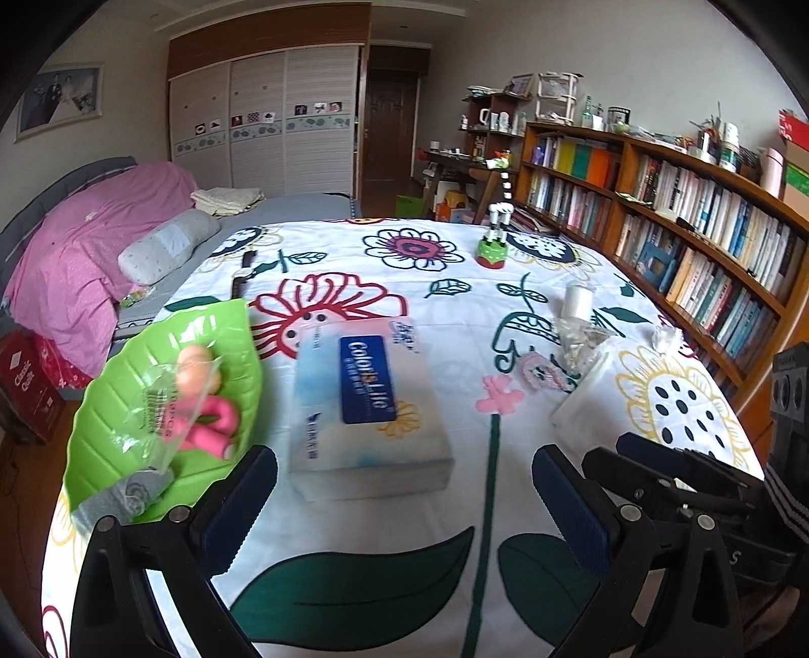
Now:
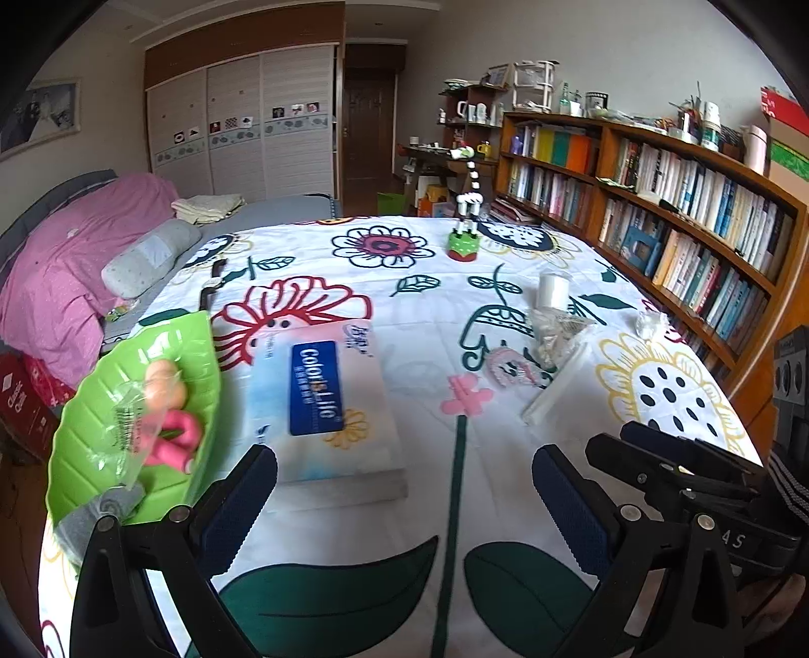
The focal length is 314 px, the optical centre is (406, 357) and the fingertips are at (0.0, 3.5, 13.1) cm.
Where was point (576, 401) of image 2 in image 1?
[598, 407]
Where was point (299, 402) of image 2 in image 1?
[351, 392]
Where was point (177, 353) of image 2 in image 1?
[211, 339]
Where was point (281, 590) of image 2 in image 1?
[318, 579]
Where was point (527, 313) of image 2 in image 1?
[553, 321]
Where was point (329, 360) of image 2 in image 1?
[378, 354]
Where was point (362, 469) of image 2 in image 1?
[414, 458]
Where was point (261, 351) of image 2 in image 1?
[307, 341]
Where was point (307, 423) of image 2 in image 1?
[360, 413]
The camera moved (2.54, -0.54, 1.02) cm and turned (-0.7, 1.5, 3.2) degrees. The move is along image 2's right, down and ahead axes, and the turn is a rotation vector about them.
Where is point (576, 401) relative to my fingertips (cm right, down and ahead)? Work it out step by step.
In image 1: (598, 407)
Lens distortion: too large to triangulate
Estimated depth ≈ 24.7 cm
Right of the camera ≈ 15.1 cm
Down from the camera ≈ 3.9 cm
Offset = (right, down, depth) − fingertips = (15.1, 3.9, 24.7) − (0.0, 3.5, 13.1) = (15.1, 0.4, 11.6) cm
Is that point where the fingertips would close? no
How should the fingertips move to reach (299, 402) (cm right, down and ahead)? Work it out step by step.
In image 1: (351, 392)
Lens distortion: too large to triangulate
Estimated depth ≈ 17.2 cm
Right of the camera ≈ -6.2 cm
Down from the camera ≈ 2.6 cm
Offset = (right, down, depth) − fingertips = (-6.2, 2.6, 17.2) − (0.0, 3.5, 13.1) = (-6.2, -0.9, 4.1) cm
Is that point where the fingertips would close? no
